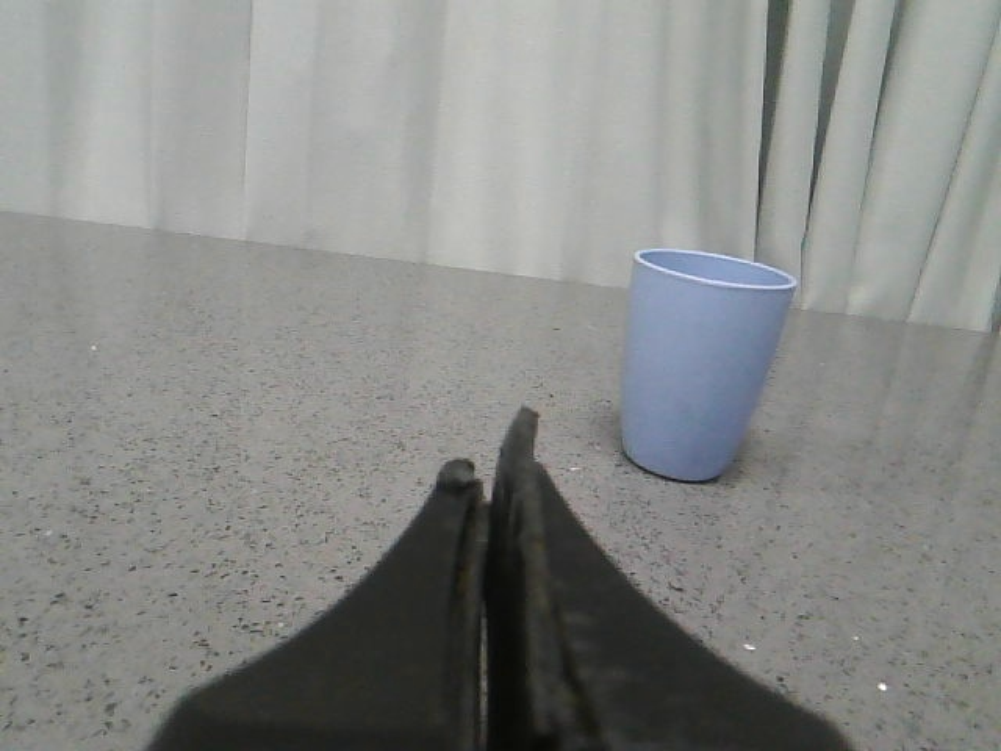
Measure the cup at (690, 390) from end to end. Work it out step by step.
True size ~ 12.1 cm
Edges: (673, 478), (718, 256)
Size in pixels = sqrt((718 - 673)**2 + (478 - 256)**2) = 227 px
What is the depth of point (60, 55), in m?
0.72
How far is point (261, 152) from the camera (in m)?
0.75
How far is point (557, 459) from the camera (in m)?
0.40
